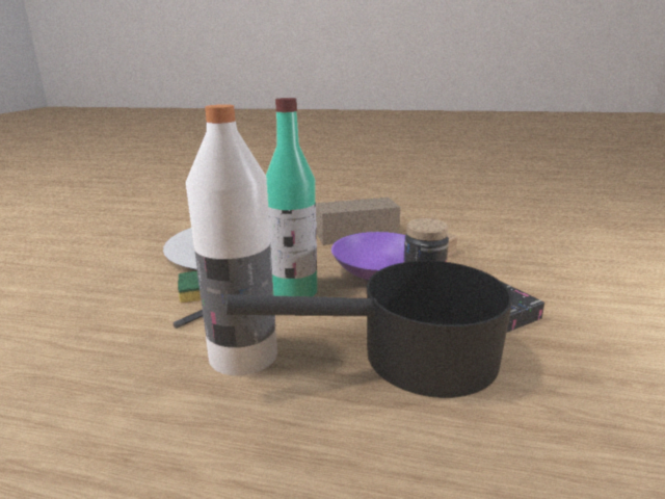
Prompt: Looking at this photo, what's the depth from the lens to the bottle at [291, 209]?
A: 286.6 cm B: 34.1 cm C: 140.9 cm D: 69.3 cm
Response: D

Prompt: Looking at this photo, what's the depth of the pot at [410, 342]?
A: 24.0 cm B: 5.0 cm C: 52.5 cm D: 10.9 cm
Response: C

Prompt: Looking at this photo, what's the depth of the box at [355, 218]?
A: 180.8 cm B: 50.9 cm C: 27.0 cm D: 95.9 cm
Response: D

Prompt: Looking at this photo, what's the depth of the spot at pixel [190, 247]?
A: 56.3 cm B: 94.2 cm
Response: B

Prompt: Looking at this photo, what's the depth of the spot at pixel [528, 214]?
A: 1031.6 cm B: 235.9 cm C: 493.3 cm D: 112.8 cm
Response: D

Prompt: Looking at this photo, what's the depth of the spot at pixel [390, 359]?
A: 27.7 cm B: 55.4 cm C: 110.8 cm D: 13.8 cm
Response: B

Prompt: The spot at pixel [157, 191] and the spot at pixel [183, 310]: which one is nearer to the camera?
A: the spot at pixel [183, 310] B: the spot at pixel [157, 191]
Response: A

